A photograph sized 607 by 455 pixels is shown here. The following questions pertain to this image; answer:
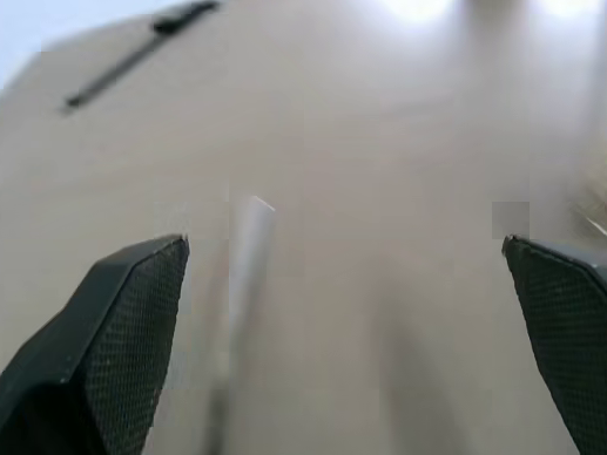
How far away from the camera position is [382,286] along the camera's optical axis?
160mm

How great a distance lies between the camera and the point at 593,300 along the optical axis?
0.233 ft

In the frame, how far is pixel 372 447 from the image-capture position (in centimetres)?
12.3

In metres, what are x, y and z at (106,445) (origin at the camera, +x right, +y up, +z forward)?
(-0.026, -0.029, 0.063)

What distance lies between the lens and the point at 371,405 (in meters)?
0.131

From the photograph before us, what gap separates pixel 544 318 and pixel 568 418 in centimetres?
1.7

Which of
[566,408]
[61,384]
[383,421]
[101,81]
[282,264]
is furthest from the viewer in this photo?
[101,81]

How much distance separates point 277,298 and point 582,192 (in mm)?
113

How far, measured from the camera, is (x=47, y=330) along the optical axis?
0.064 m

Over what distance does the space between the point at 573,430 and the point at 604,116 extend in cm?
15.9

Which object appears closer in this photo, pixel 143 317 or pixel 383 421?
pixel 143 317

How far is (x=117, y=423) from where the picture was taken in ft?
0.217

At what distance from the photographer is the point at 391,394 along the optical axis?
0.432ft

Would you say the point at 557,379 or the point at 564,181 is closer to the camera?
the point at 557,379

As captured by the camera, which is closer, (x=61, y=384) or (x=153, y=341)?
(x=61, y=384)

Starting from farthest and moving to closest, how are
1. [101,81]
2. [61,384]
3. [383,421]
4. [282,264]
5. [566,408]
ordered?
[101,81]
[282,264]
[383,421]
[566,408]
[61,384]

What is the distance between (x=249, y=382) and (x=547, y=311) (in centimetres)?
9.2

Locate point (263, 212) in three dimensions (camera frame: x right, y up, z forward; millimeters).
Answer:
(-17, 7, 205)

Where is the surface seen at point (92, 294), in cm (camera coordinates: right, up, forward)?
(-3.1, -1.0, 6.9)

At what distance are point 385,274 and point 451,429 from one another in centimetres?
5.7

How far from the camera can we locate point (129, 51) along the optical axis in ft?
1.528

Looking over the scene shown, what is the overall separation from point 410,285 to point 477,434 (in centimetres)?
5.2

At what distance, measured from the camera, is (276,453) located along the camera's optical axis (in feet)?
0.423
